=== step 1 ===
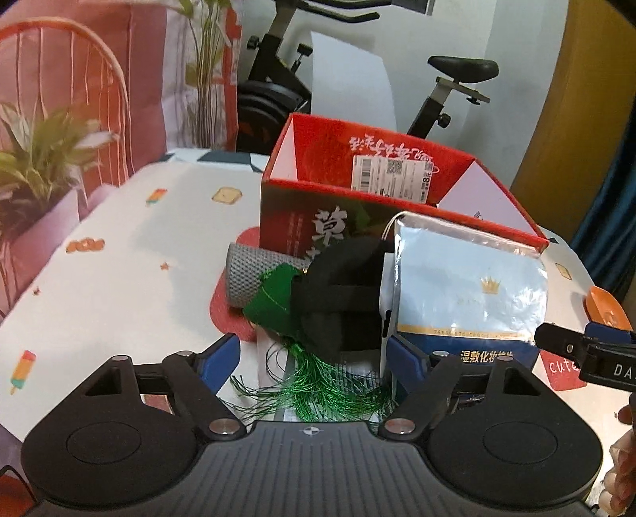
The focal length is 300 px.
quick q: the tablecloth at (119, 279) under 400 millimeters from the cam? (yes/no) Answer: Yes
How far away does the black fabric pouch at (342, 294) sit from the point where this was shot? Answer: 211 millimeters
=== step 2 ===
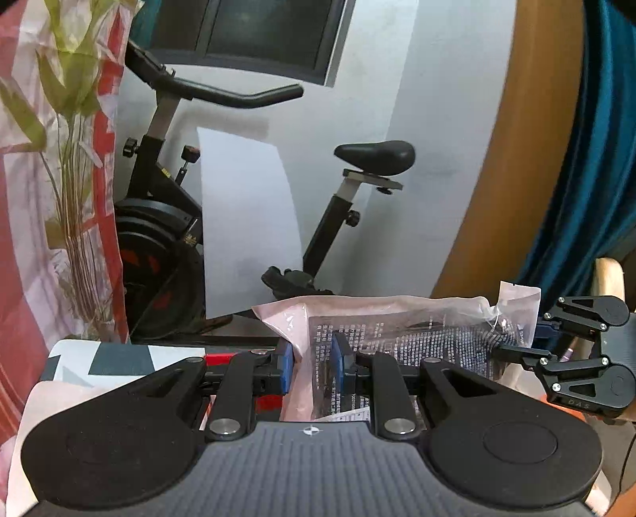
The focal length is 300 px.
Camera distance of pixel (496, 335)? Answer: 216 millimeters
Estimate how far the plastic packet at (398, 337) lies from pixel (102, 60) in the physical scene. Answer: 628 millimeters
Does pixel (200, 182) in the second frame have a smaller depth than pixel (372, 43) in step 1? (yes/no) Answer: Yes
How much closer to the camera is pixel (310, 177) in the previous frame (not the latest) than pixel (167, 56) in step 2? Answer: 356 millimeters
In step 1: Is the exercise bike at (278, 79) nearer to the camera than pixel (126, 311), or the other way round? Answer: Pixel (126, 311)
